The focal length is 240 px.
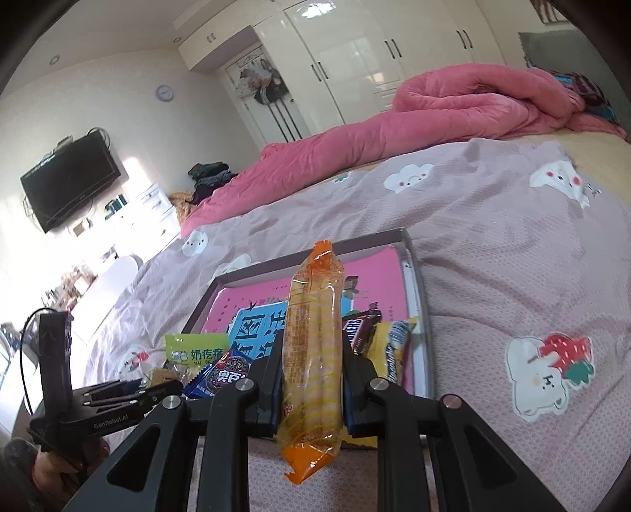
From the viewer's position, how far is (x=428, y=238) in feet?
0.86

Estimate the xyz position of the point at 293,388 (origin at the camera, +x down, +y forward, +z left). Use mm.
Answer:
(39, 77, 7)

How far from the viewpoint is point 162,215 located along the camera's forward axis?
57.09 inches

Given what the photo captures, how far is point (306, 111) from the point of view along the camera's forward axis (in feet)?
7.04

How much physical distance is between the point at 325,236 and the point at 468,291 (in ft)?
0.76

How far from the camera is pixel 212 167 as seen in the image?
6.668ft

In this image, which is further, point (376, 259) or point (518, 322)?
point (376, 259)

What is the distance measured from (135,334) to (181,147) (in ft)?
7.57

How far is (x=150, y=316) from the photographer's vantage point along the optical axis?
436 mm

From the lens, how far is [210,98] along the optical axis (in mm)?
2295

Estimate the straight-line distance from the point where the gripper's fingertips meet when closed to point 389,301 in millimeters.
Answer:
125

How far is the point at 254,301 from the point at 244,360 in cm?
15.6

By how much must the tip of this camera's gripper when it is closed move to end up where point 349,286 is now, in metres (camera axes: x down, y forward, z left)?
(-0.024, 0.144, -0.040)

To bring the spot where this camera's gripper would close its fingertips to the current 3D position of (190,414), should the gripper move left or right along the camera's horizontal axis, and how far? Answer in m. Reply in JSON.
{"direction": "left", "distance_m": 0.042}

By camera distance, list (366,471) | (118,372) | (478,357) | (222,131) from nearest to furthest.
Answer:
(366,471) → (478,357) → (118,372) → (222,131)

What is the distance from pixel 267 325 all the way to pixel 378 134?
59.7 centimetres

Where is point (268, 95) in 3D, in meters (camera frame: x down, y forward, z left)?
(-2.405, 2.539, 0.595)

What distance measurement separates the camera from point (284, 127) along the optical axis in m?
2.89

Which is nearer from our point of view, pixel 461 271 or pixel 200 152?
pixel 461 271

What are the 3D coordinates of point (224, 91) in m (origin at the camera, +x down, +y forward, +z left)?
(-2.595, 2.503, 1.248)

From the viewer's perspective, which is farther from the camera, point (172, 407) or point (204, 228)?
point (204, 228)

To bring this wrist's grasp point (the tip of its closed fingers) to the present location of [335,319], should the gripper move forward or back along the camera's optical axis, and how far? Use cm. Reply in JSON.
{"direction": "back", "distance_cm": 3.9}

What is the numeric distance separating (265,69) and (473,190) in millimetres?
3310

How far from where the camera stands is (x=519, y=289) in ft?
0.52

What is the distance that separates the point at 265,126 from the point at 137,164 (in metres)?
2.01

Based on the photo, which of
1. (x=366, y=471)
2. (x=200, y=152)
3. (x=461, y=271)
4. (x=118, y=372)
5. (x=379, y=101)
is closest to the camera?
(x=366, y=471)

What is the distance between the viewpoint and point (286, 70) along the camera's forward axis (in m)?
1.83
